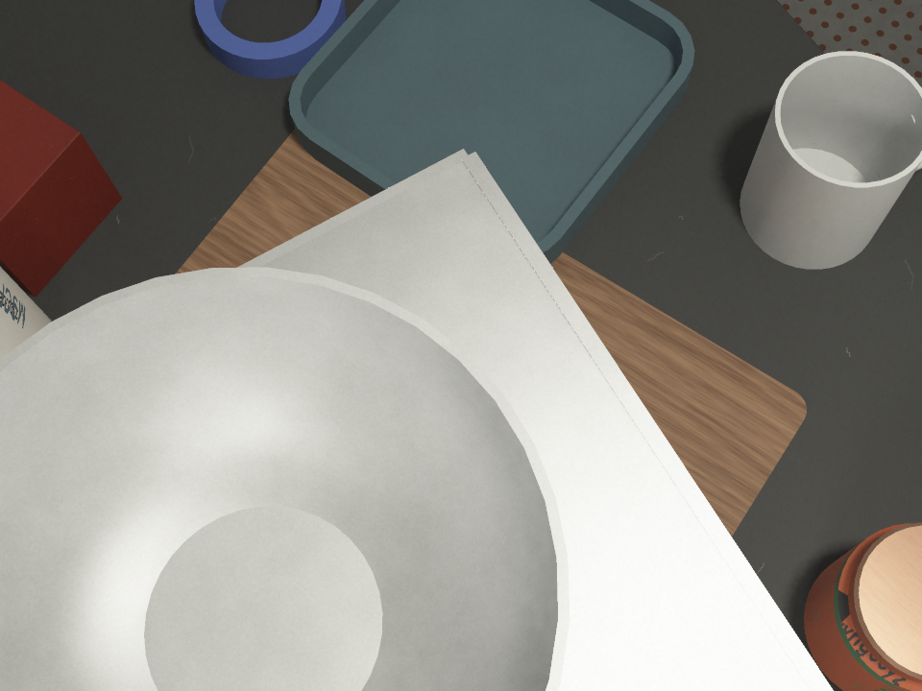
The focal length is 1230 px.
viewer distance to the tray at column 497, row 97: 84.0 centimeters.
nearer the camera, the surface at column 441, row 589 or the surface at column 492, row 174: The surface at column 441, row 589.
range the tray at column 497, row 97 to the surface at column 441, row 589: 52.4 centimeters.
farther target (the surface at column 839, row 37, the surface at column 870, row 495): The surface at column 839, row 37.
